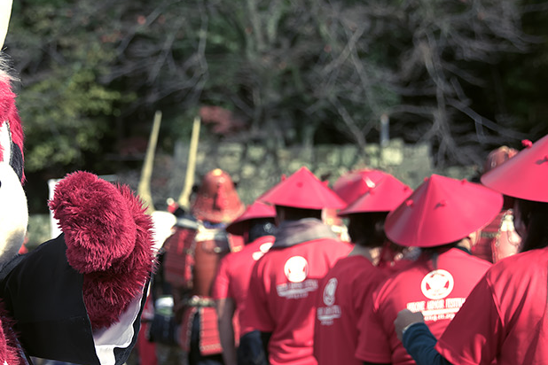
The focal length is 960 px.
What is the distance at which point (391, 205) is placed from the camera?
4096mm

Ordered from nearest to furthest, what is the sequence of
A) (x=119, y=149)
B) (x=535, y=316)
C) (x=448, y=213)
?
(x=535, y=316), (x=448, y=213), (x=119, y=149)

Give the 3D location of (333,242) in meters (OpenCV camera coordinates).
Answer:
(0.30, 0.31, 4.93)

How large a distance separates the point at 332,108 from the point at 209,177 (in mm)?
9002

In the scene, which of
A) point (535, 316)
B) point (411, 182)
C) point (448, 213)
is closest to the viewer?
point (535, 316)

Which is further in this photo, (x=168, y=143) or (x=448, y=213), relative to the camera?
(x=168, y=143)

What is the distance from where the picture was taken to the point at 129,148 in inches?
689

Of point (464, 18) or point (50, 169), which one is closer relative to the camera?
point (464, 18)

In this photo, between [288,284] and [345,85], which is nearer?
[288,284]

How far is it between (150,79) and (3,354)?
13847 mm

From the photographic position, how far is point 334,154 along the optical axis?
52.4 feet

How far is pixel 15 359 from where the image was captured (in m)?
2.11

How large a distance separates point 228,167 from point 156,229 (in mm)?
13531

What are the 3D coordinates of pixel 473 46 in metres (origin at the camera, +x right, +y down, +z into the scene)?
(3.09, -2.10, 15.45)

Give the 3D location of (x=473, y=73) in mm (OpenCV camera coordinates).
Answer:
(3698, -2004, 18421)

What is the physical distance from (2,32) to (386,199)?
225cm

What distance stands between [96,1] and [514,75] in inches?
296

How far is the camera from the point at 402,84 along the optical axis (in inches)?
686

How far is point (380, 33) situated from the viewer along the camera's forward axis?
16052 mm

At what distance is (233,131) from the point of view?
16.3 m

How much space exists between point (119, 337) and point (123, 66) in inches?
575

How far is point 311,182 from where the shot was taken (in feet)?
16.3

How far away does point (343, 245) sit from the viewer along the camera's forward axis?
196 inches
